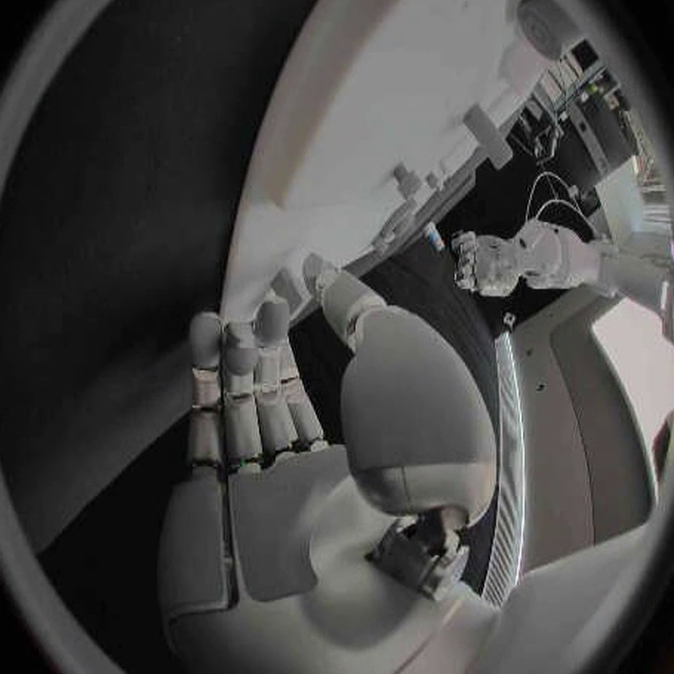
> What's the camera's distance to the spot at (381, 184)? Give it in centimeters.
The depth is 9.9 centimeters.
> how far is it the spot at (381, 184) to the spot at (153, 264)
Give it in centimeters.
Around 11.4 centimeters.
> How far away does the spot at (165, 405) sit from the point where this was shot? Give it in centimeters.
14.1 centimeters or so.
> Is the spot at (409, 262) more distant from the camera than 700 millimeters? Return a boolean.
True
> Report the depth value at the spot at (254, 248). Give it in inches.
The spot at (254, 248) sits about 3.4 inches away.
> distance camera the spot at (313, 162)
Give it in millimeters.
Roughly 50 millimeters.
